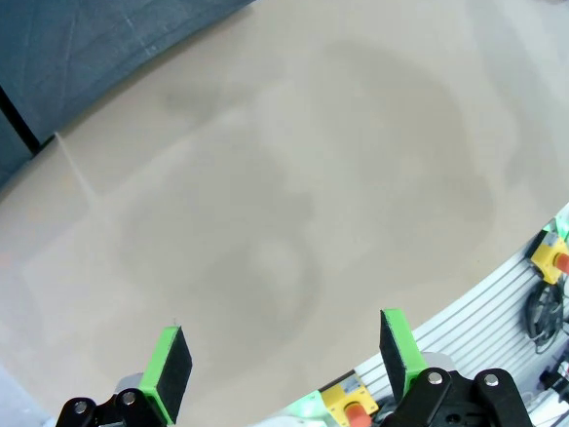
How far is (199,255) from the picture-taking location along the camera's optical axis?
34.1 cm

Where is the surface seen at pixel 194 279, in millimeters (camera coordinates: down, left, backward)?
(66, 91, -346)

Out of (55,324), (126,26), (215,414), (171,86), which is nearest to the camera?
(126,26)

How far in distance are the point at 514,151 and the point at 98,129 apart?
479 millimetres

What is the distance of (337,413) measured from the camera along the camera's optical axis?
1.697 ft

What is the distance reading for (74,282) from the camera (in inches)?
12.70

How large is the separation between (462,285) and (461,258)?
38mm

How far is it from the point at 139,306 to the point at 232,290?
101 mm

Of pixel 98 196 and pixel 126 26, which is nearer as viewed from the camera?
pixel 126 26

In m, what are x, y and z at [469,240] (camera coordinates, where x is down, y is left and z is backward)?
(0.032, -0.229, -0.397)

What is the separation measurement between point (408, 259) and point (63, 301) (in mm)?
390

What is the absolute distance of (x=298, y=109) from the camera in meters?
0.33

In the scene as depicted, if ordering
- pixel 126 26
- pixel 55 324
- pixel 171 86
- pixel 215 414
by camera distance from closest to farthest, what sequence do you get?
pixel 126 26
pixel 171 86
pixel 55 324
pixel 215 414

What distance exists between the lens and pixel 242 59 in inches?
12.11

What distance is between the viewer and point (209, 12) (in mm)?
236

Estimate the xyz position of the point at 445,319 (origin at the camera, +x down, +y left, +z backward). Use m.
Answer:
(0.192, -0.298, -0.585)

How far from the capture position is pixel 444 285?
404mm

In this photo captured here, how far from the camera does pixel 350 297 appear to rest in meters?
0.38

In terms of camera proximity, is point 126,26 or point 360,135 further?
point 360,135

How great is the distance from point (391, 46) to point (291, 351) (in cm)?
35.1

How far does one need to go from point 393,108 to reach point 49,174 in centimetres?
35.4

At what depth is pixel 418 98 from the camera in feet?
1.13

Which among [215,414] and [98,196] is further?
[215,414]
